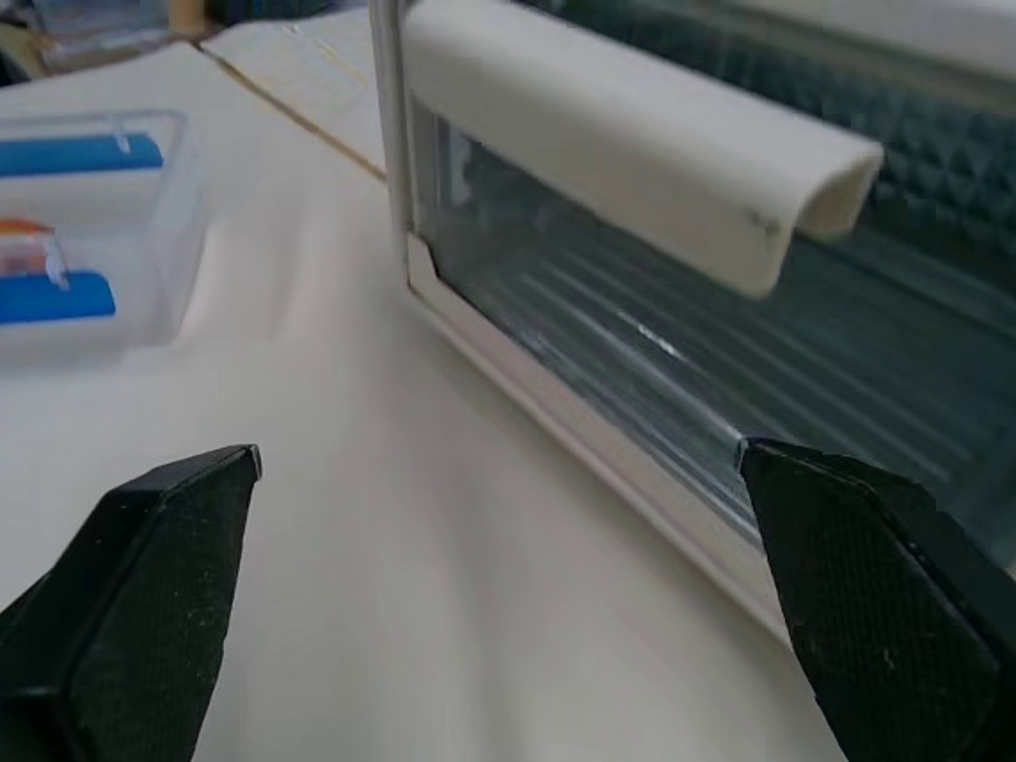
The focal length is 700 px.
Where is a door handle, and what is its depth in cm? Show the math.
Location: (640, 142)
Opposite edges: (594, 212), (653, 58)
Size in the image = √((653 − 594)² + (212 − 58)²) = 165 px
Actual size ≈ 3.7 cm
Depth = focal length × actual size / size in the image = 700 × 3.7 / 165 = 15.7 cm
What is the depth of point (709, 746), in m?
0.214
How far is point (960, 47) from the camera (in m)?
0.123
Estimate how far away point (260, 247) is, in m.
0.400
